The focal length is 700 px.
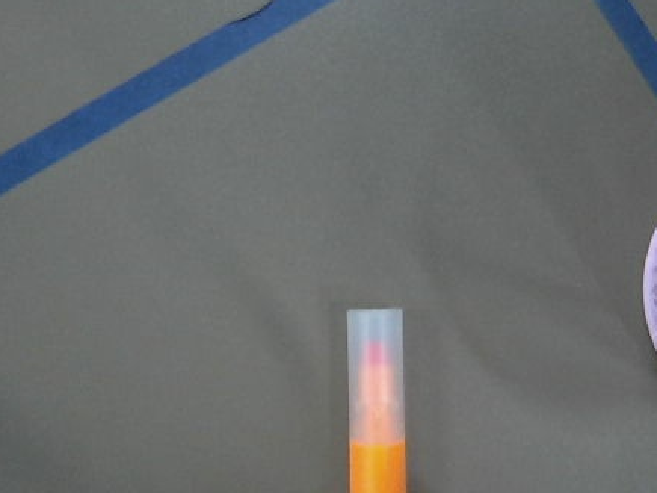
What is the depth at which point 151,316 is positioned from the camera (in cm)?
20.5

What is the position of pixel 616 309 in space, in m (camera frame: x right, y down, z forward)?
(0.086, 0.019, 0.205)

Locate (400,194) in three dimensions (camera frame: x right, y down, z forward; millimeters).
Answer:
(22, -15, 207)

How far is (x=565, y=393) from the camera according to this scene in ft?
0.667

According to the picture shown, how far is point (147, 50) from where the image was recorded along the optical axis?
209 mm

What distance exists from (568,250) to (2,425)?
0.169m

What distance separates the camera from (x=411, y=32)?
0.210 m

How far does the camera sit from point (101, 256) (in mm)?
206

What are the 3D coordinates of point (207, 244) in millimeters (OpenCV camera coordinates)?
(-35, -1, 206)

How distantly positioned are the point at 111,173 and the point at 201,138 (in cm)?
2.8

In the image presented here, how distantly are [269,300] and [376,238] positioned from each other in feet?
0.118

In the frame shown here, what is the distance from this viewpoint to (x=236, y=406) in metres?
0.203

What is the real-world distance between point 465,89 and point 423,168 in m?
0.027

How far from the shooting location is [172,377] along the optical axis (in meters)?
0.204

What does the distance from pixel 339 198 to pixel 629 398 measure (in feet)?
0.342

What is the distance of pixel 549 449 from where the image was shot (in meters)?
0.202

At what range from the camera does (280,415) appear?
0.203 metres

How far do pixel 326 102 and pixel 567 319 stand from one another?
9.6cm
